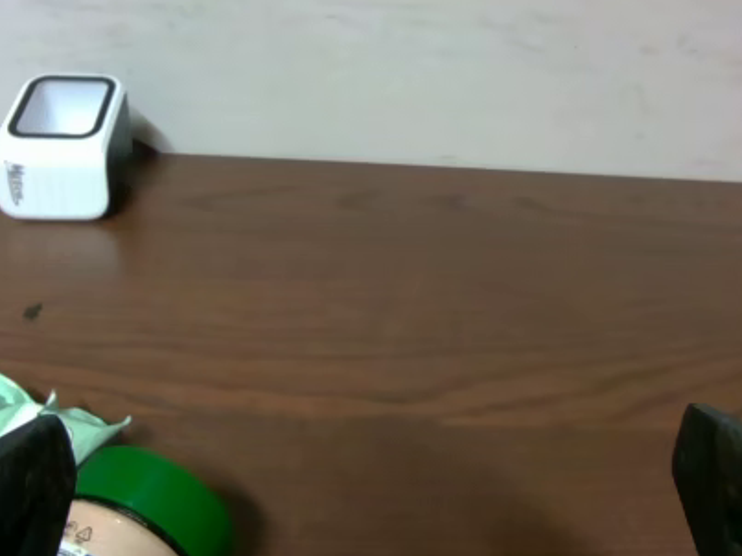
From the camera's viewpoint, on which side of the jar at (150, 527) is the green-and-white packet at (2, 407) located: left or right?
left
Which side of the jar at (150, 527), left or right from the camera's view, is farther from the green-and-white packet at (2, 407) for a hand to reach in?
right
